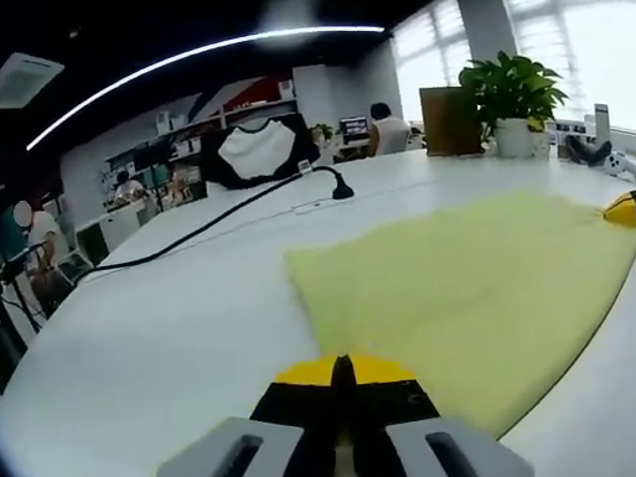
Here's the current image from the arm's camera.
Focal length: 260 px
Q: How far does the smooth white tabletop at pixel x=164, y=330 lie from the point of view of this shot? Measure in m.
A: ~0.173 m
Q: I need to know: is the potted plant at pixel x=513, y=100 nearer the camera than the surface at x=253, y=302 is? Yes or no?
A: No
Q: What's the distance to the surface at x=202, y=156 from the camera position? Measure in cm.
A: ~94.7 cm
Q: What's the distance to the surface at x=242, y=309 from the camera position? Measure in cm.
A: ~18.5 cm
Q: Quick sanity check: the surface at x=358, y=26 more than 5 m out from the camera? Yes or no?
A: No
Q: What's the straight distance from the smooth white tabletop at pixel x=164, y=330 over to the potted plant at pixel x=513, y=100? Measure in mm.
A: ~951 mm
